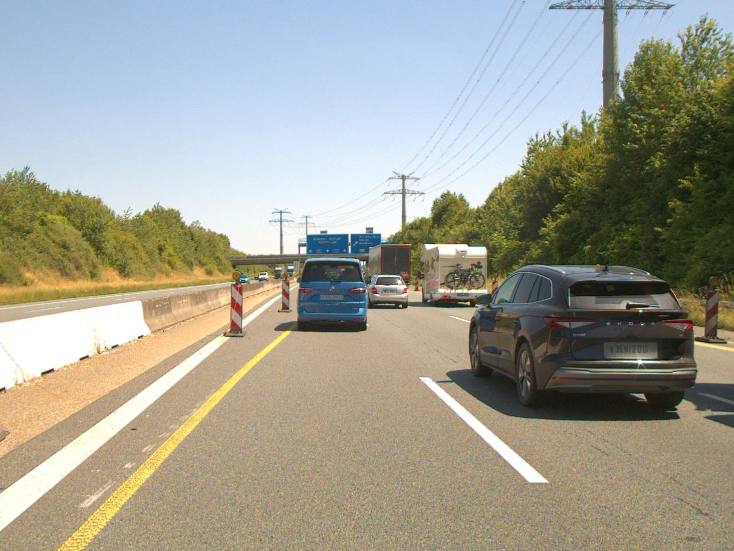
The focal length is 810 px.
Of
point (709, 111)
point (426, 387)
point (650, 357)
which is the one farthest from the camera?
point (709, 111)

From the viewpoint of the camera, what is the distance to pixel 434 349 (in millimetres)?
16288

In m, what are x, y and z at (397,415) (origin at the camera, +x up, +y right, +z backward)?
(-1.45, 0.33, -8.77)

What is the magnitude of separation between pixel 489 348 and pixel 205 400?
13.6ft

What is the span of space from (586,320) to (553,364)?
568 millimetres

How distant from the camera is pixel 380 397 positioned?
9909mm

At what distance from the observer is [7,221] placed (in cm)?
7641

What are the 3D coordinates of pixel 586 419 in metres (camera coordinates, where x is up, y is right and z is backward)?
(-1.46, 2.32, -8.63)

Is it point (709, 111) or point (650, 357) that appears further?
point (709, 111)

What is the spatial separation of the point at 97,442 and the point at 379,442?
2511 millimetres

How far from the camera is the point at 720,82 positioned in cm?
4215

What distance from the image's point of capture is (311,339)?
18136 mm

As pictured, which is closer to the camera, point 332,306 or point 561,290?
point 561,290

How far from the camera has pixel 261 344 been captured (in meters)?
16.6

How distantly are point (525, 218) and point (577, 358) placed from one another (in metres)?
61.5

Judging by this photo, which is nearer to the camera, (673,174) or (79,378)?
(79,378)

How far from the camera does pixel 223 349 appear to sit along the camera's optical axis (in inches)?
613

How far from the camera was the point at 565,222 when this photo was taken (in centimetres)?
5294

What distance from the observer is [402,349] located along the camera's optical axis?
52.9 feet

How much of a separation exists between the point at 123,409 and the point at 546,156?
72.0 metres

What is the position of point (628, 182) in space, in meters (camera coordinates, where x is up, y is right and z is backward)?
(5.29, 15.60, -48.59)

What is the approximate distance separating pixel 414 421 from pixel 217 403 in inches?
94.7

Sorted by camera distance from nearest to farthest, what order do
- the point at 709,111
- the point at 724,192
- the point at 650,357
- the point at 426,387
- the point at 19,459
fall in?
1. the point at 19,459
2. the point at 650,357
3. the point at 426,387
4. the point at 724,192
5. the point at 709,111
